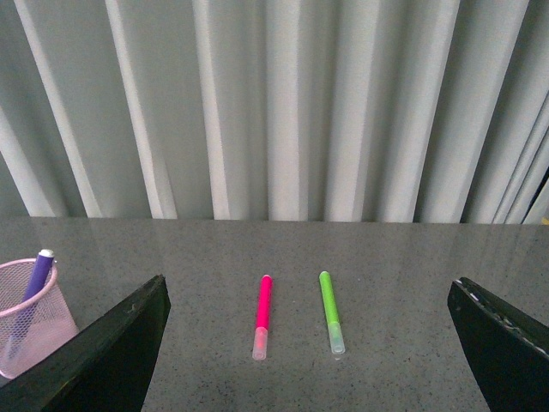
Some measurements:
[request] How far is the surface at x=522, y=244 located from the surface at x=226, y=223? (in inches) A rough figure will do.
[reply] 21
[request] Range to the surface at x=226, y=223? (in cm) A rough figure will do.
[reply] 65
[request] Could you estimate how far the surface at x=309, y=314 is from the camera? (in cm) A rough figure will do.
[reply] 44
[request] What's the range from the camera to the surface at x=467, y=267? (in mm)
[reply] 531
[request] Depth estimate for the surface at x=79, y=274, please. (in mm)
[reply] 524
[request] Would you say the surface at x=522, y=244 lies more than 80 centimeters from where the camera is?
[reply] no
